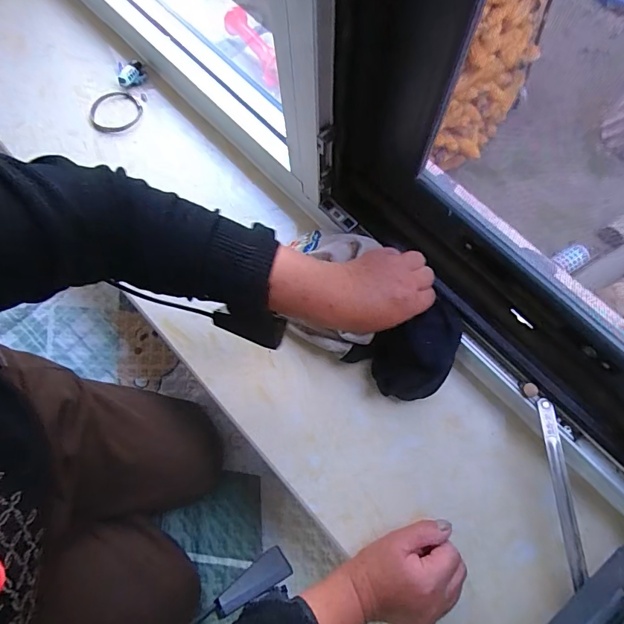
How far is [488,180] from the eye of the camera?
1.60m

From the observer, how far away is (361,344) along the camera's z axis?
465 millimetres

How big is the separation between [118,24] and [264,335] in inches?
20.70

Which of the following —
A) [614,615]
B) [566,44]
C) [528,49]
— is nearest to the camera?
[614,615]

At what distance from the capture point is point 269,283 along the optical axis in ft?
1.20

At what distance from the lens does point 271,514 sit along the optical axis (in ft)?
1.93

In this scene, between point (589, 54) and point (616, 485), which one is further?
point (589, 54)

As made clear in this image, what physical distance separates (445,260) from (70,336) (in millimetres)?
585

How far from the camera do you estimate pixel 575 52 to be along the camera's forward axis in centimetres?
177.3

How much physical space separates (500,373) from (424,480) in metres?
0.14

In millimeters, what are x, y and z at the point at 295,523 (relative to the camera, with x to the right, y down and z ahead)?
(-23, 289, 577)

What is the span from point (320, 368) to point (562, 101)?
71.75 inches

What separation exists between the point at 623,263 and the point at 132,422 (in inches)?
64.30

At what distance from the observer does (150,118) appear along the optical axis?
60.7 centimetres

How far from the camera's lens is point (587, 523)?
0.43m

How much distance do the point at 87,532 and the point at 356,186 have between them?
503 millimetres

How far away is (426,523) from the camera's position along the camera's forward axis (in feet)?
1.31

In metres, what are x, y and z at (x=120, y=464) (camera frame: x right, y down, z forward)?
(-0.221, 0.176, 0.487)

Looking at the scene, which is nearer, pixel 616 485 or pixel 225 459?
pixel 616 485

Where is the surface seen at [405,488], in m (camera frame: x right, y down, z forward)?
(0.099, 0.187, 0.445)

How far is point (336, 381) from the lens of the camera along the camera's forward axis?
47.8 centimetres

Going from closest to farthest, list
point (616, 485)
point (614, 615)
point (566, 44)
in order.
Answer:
point (614, 615) → point (616, 485) → point (566, 44)

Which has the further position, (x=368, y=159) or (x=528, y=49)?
(x=528, y=49)
